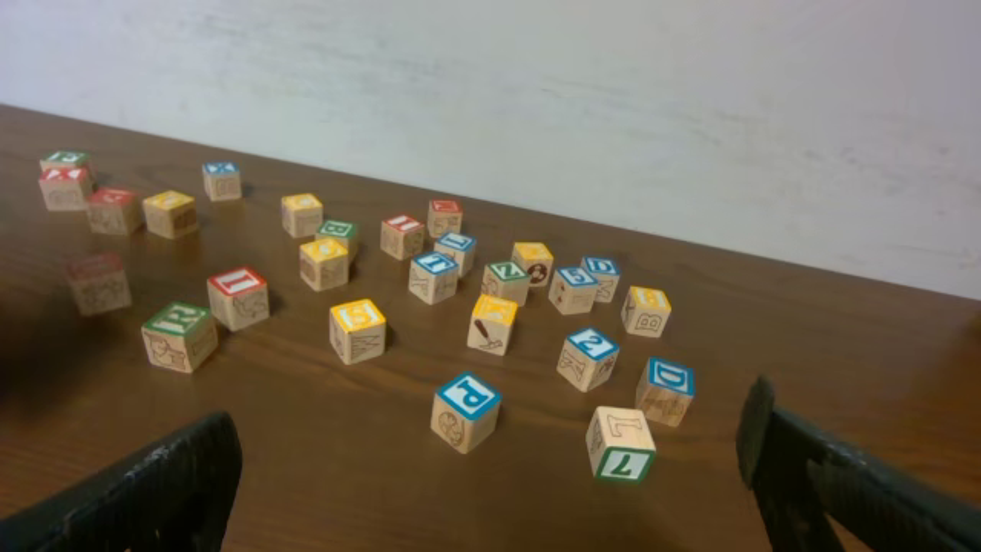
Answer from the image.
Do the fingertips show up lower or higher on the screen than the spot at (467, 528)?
Higher
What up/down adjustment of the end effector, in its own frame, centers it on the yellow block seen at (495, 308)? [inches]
4.3 down
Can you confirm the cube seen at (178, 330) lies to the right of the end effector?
No
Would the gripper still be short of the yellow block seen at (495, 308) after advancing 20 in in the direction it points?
No
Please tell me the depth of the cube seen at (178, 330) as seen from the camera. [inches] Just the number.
11.9
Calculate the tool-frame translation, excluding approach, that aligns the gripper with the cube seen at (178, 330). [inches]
7.5 left and 3.4 down
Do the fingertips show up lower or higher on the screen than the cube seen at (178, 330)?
Lower
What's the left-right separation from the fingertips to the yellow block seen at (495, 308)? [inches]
0.2 right
